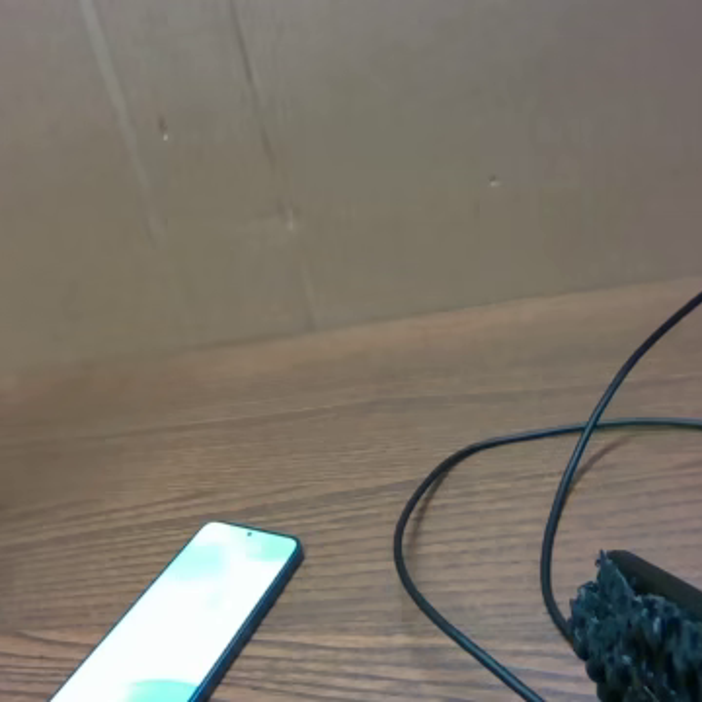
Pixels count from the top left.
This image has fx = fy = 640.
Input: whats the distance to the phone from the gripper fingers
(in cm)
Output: roughly 26.1 cm
